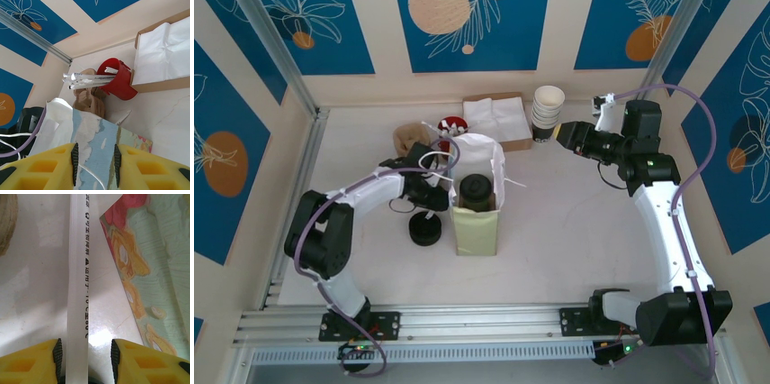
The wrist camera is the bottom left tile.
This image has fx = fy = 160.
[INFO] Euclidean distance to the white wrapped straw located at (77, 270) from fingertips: 4.5 centimeters.
